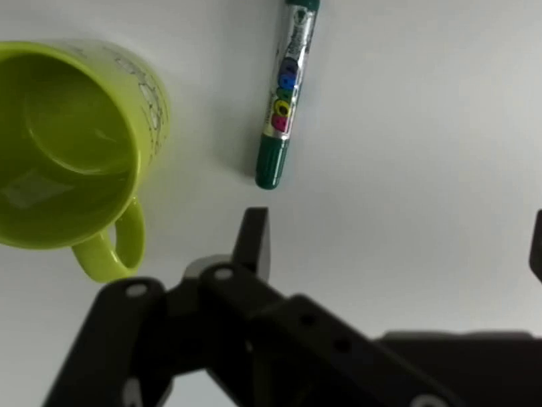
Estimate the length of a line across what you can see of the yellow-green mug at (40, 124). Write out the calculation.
Real span ≈ 8.6 cm
Edge pixels: (17, 246), (57, 40)
Span in pixels = √((57 − 17)² + (246 − 40)²) = 210 px
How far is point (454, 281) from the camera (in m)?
0.351
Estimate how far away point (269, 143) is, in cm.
29.2
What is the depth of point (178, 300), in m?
0.114
